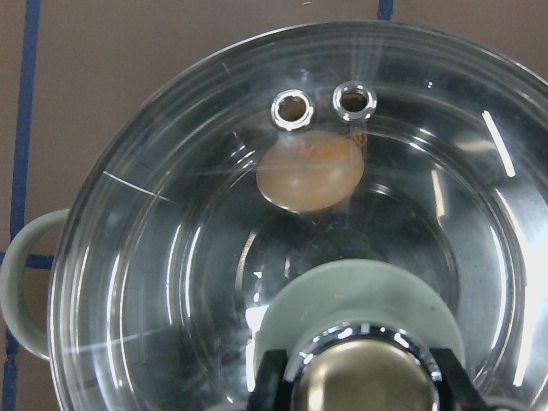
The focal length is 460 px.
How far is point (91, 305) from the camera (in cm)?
20.6
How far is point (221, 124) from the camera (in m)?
0.225
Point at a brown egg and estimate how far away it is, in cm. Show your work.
Location: (312, 168)
Opposite edges: (257, 172), (362, 172)
Size in pixels = 362 − 257 = 105 px
True size ≈ 5.9 cm
Distance = focal length × true size ÷ size in pixels = 460 × 5.9 ÷ 105 = 25.8 cm
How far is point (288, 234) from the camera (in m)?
0.283
